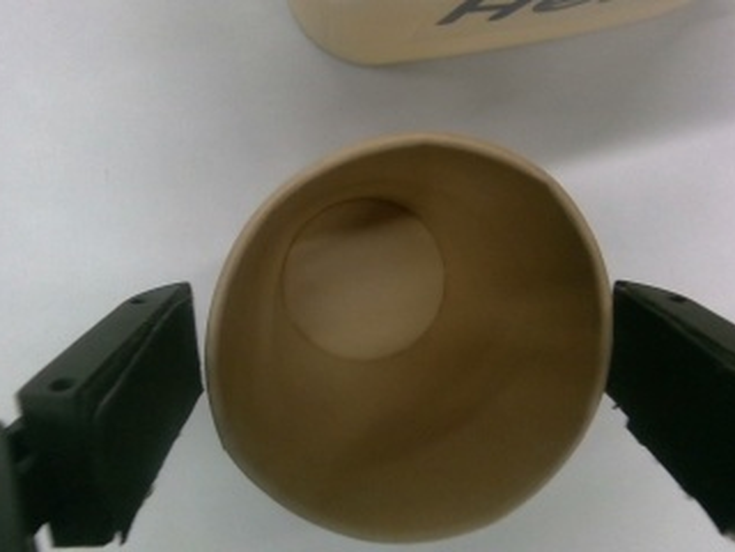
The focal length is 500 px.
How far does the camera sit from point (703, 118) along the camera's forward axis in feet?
0.57

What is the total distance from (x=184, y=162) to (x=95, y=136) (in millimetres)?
27

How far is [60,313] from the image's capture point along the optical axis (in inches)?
6.05

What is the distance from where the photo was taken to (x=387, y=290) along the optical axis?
16.2 cm

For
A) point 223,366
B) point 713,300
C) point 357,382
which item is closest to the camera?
point 223,366

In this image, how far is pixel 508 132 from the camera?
164 mm

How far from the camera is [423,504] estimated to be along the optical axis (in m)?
0.10

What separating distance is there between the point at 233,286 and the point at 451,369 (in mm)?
72

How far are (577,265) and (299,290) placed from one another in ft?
0.32

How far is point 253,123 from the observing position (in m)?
0.15

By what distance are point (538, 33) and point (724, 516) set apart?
0.453 feet

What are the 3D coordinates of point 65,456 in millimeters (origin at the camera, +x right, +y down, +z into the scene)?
(-37, 22, 59)

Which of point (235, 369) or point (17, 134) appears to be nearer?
point (235, 369)

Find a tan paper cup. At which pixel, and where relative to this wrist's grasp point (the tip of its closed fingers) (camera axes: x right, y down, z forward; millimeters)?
(405, 334), offset (6, 12, 50)

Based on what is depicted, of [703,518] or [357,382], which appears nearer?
[357,382]

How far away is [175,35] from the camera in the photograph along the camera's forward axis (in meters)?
0.14

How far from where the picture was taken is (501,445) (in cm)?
9.0

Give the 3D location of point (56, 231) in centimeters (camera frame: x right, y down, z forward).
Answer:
(-9.6, -1.4, 14.9)
